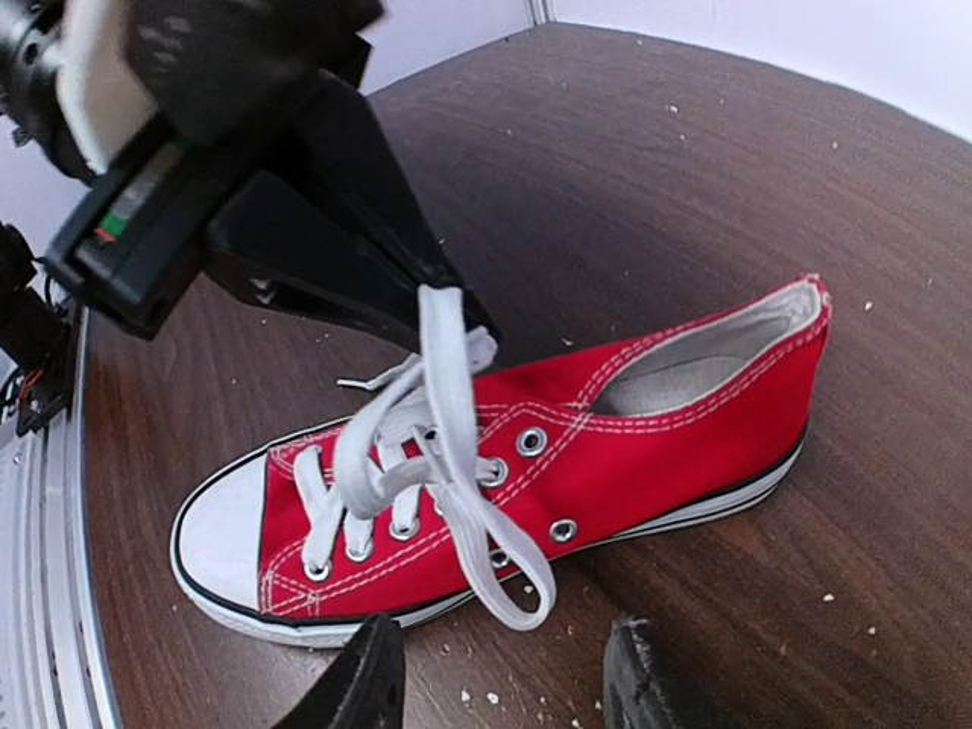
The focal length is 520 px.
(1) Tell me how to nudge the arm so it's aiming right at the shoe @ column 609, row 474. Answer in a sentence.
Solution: The horizontal and vertical correction to target the shoe is 3.1 cm to the right and 0.1 cm up.
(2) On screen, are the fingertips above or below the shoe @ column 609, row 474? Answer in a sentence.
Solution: In the picture, the fingertips are below the shoe @ column 609, row 474.
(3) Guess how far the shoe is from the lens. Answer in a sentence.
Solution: The estimated depth of the shoe from the camera is 14.1 cm.
